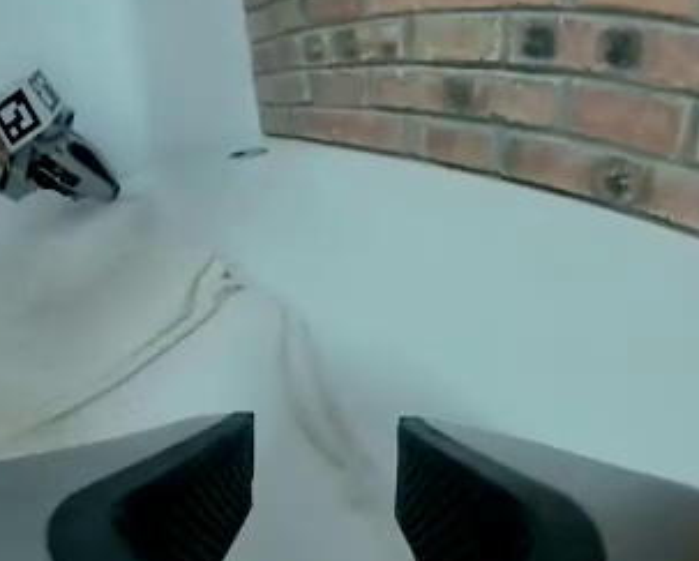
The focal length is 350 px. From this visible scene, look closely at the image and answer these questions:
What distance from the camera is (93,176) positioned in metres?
0.369

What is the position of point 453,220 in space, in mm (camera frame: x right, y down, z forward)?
(90, -51, 292)

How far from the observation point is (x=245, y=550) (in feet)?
0.348

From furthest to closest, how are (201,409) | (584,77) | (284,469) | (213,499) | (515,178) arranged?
(515,178), (584,77), (201,409), (284,469), (213,499)

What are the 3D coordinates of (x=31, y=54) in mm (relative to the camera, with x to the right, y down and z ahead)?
(-506, -353, 359)

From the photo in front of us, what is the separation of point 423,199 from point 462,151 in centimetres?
9.8

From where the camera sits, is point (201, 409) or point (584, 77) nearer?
point (201, 409)

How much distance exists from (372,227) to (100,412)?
234 millimetres

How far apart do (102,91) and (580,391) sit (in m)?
0.689

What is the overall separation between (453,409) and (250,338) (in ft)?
0.368

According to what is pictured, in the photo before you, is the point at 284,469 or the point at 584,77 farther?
the point at 584,77

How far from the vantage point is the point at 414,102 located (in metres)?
0.384

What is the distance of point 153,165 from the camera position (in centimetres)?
53.9

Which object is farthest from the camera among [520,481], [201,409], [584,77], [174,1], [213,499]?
[174,1]

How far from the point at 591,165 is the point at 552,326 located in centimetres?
20.0

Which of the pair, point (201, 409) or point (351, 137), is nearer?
point (201, 409)

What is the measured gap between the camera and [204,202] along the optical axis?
37.5cm

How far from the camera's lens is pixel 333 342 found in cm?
18.9

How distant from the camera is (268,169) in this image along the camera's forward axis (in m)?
0.451

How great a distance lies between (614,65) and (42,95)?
22.85 inches

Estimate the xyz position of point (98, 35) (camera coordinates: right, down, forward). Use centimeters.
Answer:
(-40.0, -38.6, 39.8)

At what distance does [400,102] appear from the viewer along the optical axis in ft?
1.299

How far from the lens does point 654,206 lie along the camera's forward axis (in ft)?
0.837
